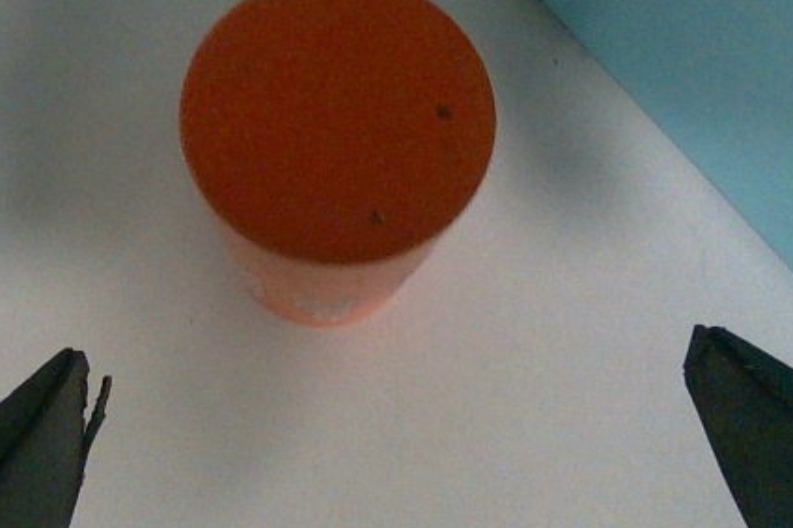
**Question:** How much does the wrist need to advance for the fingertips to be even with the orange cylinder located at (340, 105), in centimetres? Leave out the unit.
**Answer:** 2.0

